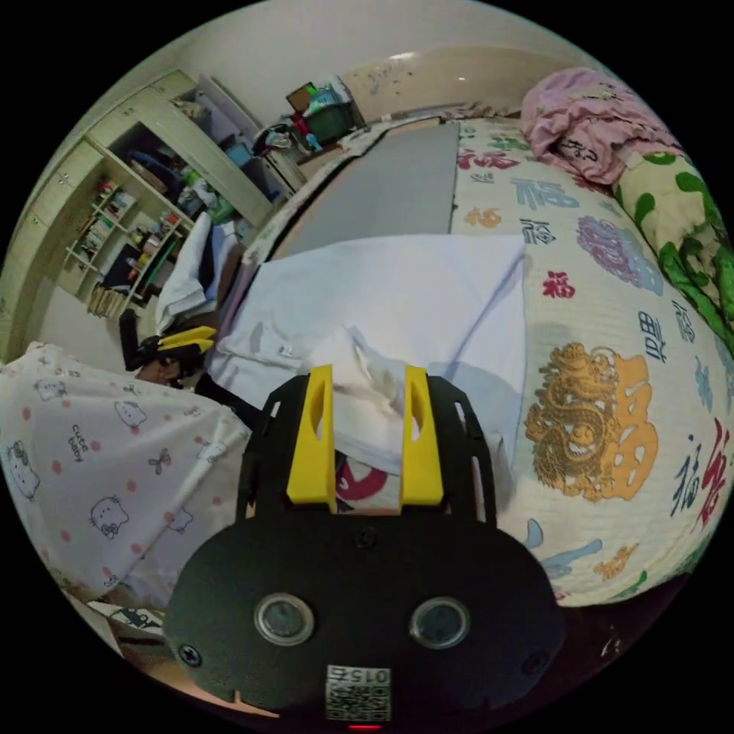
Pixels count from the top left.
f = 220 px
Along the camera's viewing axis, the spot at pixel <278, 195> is 328.9 cm out.
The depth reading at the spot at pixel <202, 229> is 70.6 cm.
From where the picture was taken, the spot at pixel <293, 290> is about 67.5 cm away.
